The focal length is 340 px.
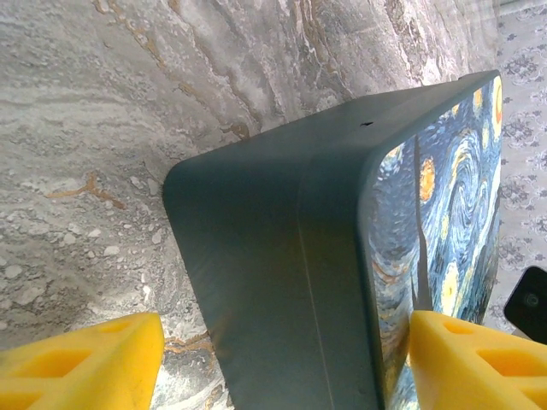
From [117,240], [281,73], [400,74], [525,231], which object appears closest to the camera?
[117,240]

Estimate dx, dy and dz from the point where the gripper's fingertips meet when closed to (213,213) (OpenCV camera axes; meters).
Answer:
(-0.018, -0.032, 0.002)

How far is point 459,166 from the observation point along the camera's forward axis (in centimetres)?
11.3

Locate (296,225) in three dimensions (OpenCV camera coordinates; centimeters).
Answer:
(0.5, 0.5, 7.4)

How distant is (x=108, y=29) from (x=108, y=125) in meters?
0.03

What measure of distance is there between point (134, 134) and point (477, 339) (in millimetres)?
106

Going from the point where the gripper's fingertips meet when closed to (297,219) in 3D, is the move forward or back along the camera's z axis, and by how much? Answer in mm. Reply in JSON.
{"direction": "back", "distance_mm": 20}

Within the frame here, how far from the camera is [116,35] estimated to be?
0.10 meters

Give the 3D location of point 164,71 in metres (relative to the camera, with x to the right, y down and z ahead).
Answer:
(-0.035, -0.044, 0.110)

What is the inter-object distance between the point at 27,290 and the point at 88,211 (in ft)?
0.08

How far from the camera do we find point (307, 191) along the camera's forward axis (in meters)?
0.07

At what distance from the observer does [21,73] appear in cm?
8.1

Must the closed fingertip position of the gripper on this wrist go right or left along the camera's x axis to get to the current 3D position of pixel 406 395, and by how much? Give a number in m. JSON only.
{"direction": "right", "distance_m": 0.035}

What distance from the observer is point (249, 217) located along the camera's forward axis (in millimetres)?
84

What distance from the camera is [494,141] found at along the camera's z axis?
160 mm

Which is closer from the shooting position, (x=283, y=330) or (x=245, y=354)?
(x=283, y=330)

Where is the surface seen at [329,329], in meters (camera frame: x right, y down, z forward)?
(0.014, 0.030, 0.080)

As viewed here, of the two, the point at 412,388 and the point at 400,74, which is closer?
the point at 412,388

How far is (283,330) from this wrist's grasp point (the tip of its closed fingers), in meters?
0.003

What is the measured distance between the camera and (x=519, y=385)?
0.06 m

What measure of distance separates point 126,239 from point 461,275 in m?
0.13

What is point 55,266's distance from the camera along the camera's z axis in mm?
90

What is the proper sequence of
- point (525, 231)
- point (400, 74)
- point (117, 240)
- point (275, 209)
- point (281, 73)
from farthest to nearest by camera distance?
point (525, 231) → point (400, 74) → point (281, 73) → point (117, 240) → point (275, 209)

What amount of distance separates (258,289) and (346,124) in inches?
2.35

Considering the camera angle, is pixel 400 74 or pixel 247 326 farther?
pixel 400 74

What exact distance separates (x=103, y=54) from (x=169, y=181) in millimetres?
41

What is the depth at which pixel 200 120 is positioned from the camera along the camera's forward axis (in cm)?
12.2
